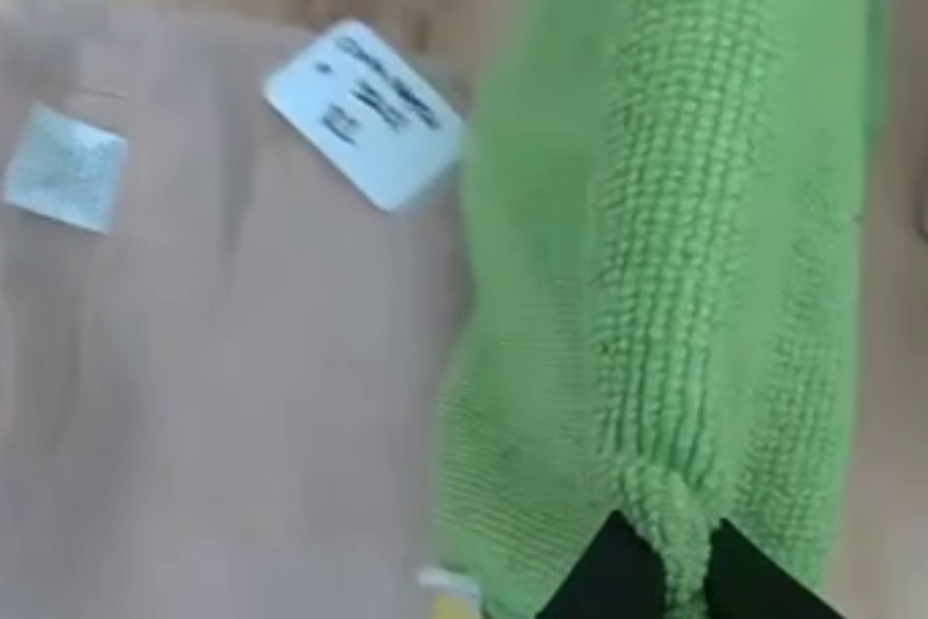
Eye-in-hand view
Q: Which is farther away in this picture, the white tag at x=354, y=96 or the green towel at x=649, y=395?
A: Probably the white tag.
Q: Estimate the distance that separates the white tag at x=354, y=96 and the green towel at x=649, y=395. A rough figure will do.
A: They're about 17 centimeters apart.
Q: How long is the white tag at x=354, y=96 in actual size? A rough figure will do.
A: Roughly 5 centimeters.
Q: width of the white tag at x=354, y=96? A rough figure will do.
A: It measures about 3 centimeters.
